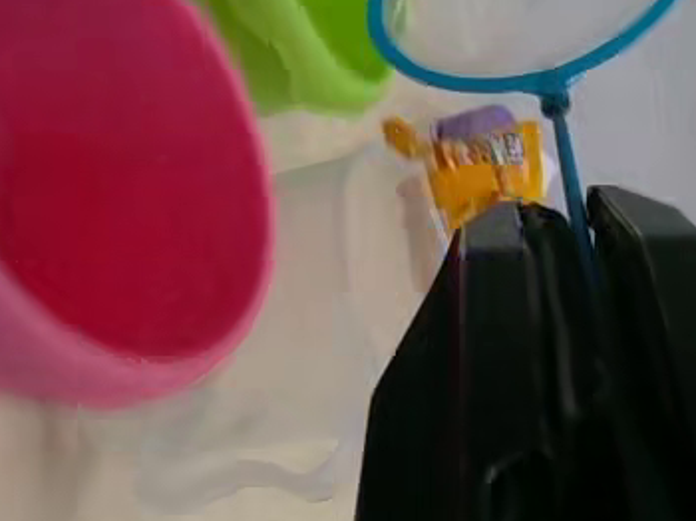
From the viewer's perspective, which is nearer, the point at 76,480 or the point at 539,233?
the point at 539,233

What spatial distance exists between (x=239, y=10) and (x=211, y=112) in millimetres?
66

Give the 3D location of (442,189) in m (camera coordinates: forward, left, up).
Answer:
(0.492, -0.060, 0.045)

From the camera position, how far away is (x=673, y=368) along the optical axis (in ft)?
0.195

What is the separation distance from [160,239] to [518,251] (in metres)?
0.166

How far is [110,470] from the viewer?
0.833ft

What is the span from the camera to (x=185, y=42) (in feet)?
0.701

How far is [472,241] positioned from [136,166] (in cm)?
17.0

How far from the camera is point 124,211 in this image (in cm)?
23.0

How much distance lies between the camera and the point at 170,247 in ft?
0.737

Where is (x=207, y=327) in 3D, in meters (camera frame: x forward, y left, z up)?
(0.203, 0.034, -0.016)

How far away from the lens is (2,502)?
221mm

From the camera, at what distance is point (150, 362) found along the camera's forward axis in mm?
178

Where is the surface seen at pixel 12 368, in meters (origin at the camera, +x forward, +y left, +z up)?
(0.153, 0.061, -0.020)

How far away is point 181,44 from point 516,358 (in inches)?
6.84

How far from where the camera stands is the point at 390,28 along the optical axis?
17.9 cm

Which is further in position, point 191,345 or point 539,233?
point 191,345

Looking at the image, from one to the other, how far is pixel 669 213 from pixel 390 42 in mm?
113

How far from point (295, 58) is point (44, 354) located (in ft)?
0.487

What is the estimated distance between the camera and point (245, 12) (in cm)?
27.0

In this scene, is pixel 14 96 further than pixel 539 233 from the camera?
Yes
